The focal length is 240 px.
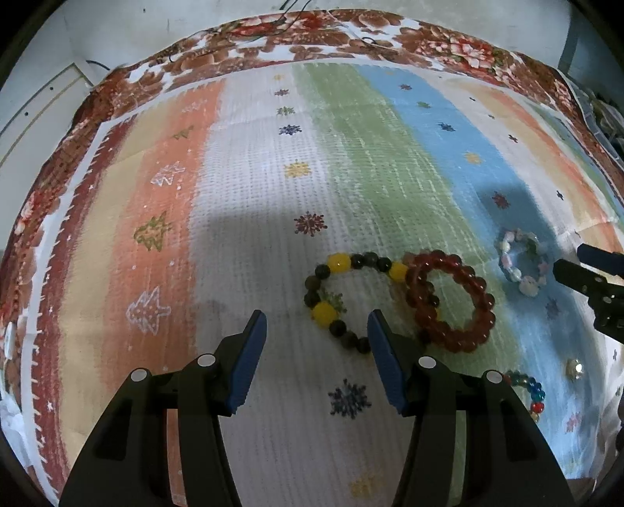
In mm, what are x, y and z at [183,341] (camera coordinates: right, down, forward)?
(-85, 54, 130)

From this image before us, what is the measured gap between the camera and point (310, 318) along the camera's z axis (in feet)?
0.452

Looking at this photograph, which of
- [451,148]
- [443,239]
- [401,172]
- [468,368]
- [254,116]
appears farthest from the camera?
[254,116]

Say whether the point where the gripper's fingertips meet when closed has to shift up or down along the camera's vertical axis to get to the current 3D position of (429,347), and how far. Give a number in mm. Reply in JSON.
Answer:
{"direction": "down", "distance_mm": 20}

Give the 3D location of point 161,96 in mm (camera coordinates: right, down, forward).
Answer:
(-305, -317, 319)

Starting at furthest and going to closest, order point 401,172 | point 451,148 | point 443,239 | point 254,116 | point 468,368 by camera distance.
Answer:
point 254,116
point 451,148
point 401,172
point 443,239
point 468,368

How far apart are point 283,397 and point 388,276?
3.86 inches

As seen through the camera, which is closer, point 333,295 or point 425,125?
point 333,295

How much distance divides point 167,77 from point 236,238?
548 millimetres

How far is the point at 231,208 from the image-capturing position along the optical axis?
0.177 metres

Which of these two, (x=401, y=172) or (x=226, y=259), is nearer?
(x=226, y=259)

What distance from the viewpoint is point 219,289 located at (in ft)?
0.481

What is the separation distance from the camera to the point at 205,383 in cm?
6.4

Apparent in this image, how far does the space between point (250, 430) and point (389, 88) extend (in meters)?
0.415

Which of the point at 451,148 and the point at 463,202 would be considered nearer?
the point at 463,202

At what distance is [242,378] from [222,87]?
0.407 metres

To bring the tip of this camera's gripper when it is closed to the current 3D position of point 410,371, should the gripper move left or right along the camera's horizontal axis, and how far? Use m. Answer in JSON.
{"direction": "right", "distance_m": 0.032}

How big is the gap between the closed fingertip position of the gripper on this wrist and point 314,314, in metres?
0.006

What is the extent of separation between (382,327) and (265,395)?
7.6 centimetres

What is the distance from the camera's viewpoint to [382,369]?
0.287 feet

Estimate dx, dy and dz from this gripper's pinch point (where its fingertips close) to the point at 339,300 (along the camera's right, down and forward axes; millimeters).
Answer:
(14, -9, 12)

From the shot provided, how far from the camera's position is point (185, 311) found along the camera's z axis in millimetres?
139

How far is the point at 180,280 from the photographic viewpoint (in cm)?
15.0

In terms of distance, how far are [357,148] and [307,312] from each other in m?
0.158

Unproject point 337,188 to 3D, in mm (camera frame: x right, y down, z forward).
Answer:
(17, -54, 184)

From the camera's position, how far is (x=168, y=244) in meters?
0.163

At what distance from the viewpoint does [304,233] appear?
16.4 centimetres
